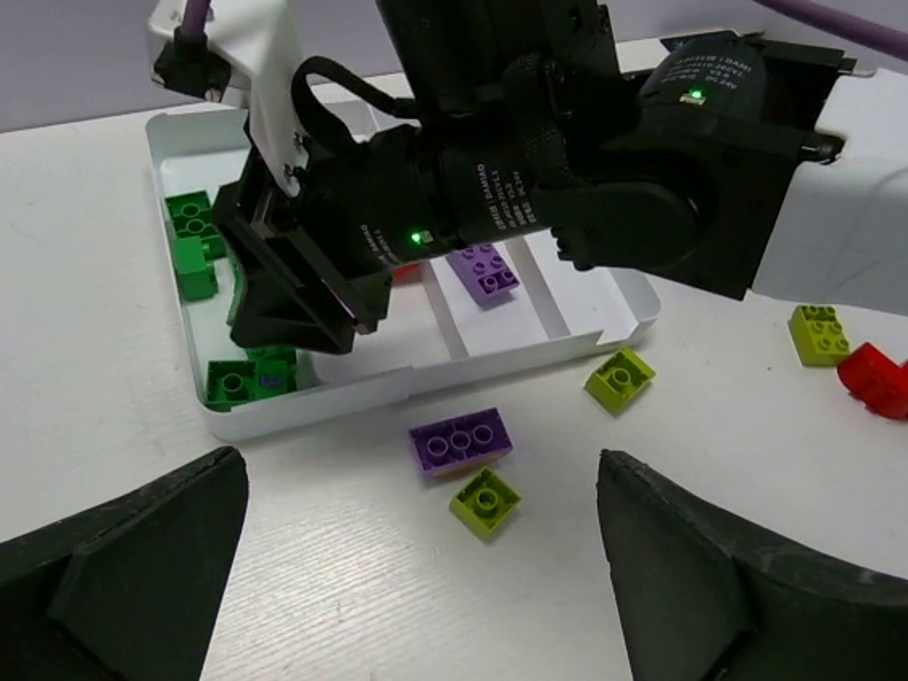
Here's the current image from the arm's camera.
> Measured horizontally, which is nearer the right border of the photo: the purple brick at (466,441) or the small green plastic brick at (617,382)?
the small green plastic brick
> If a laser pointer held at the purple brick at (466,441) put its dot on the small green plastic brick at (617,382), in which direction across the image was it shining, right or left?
right
